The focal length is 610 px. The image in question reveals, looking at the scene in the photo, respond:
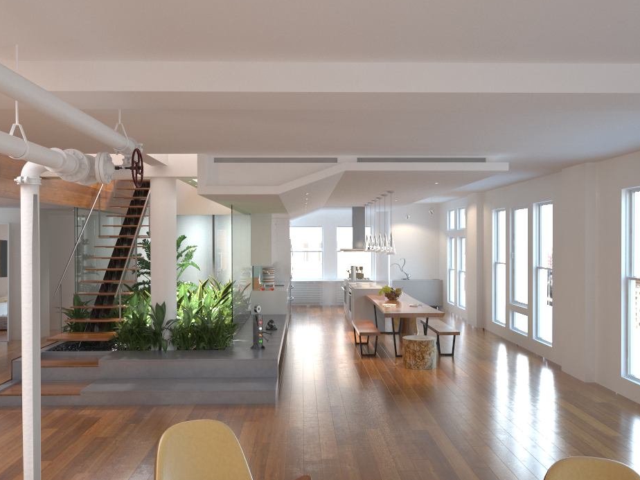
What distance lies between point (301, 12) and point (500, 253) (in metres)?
9.51

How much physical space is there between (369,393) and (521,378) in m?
2.14

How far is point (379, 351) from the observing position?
31.8 feet

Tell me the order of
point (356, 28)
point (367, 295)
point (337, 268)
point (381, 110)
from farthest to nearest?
1. point (337, 268)
2. point (367, 295)
3. point (381, 110)
4. point (356, 28)

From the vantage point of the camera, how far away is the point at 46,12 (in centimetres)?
278

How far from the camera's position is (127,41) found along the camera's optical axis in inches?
126

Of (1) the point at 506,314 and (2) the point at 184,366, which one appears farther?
(1) the point at 506,314

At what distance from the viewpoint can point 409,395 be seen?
22.8 ft

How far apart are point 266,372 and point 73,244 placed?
22.1 ft

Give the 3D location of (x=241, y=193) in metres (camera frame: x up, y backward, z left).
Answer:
(0.51, -6.70, 0.86)

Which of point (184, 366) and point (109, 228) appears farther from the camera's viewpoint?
point (109, 228)

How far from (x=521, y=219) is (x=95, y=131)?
8259 mm

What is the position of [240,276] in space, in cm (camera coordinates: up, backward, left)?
(-57, -972, 126)

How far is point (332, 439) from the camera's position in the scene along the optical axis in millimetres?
5417

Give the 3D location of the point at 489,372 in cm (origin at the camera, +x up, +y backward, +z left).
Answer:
(-176, -816, -225)

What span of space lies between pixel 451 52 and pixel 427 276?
1312 cm

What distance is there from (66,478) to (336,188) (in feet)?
18.2

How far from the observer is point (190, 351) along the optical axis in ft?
25.2

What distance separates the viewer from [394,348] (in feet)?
30.3

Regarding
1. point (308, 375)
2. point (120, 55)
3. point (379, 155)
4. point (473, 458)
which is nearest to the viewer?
point (120, 55)

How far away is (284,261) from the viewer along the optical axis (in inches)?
553

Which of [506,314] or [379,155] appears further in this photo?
[506,314]

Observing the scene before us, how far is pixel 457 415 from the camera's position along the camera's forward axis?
614 cm
